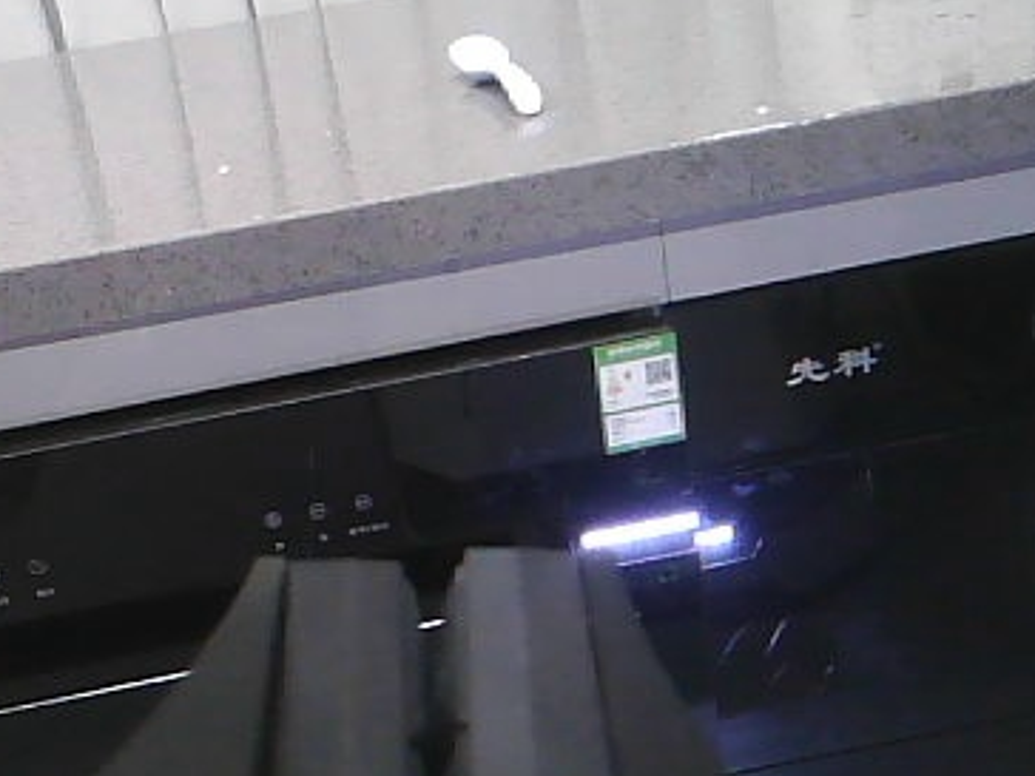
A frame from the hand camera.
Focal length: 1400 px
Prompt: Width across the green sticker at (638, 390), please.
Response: 0.045 m

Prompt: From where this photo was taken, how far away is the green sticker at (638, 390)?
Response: 0.759 m

